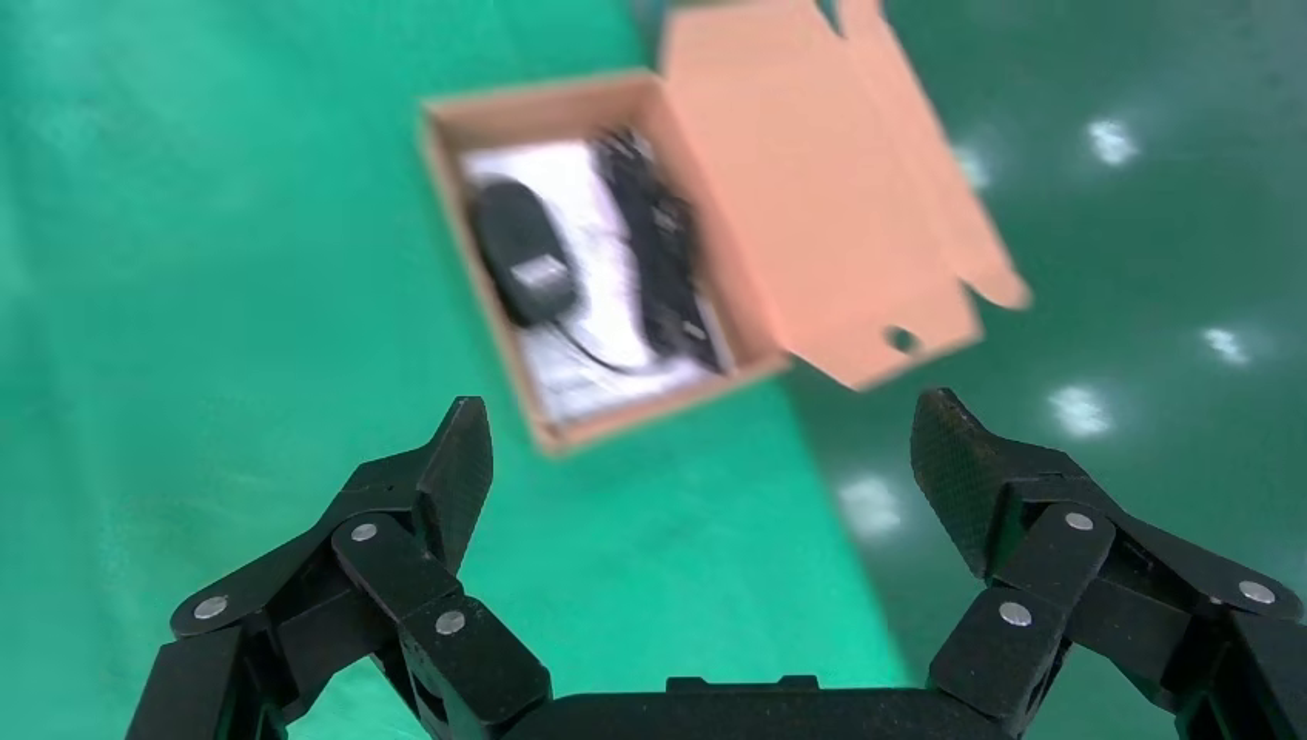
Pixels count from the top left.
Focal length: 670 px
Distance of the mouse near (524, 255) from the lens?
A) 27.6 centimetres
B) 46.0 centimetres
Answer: B
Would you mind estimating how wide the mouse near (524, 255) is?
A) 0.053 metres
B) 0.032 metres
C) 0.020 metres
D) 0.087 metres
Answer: A
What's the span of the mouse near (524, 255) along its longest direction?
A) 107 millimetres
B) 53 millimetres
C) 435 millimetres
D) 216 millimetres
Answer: A
